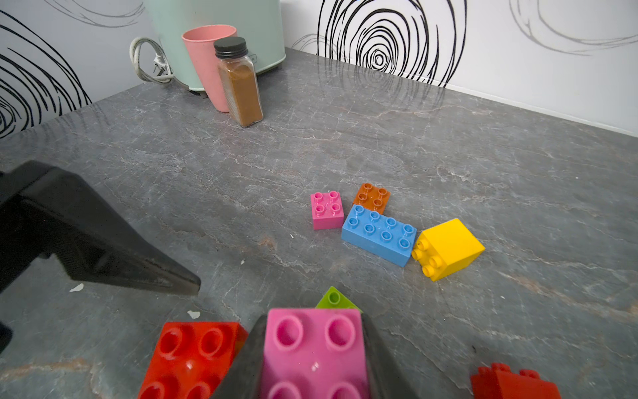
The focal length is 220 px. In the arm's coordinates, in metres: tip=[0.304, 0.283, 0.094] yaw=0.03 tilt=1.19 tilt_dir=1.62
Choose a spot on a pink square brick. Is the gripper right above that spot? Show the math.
Pink square brick: pixel (314, 341)
Spot straight below the gripper: (314, 325)
Offset right in the picture ≈ 0.002 m
Offset up in the picture ≈ -0.010 m
Picture right, in the arm's axes = (cos(yaw), sin(yaw)) = (cos(0.03), sin(0.03)) = (1.000, 0.030)
Picture up, in the arm's axes = (-sin(yaw), cos(yaw)) = (-0.030, 1.000)
Move = offset right * picture right + offset up * picture up = 0.002 * (1.000, 0.030) + (-0.010) * (-0.030, 1.000) = (0.002, -0.010) m
Target = tip + move = (0.304, 0.283) + (0.002, -0.010) = (0.306, 0.273) m
Length of the move = sqrt(0.002^2 + (-0.010)^2) = 0.010 m
Lined up (within 0.02 m)? 0.010 < 0.02, so yes
